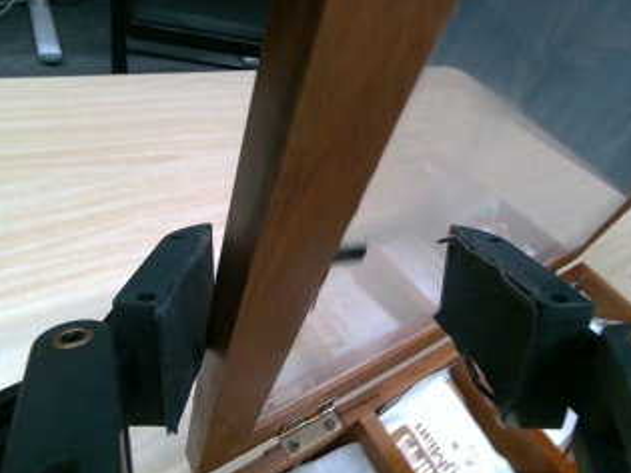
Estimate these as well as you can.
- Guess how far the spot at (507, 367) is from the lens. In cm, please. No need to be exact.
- Roughly 8 cm.
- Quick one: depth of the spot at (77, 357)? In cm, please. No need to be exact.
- Roughly 6 cm.
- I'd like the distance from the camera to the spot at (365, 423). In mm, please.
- Roughly 163 mm.
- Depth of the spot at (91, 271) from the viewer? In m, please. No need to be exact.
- Roughly 0.23 m.
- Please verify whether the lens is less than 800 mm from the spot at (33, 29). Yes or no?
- No.
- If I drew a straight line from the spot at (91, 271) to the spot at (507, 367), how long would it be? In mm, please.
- Roughly 214 mm.
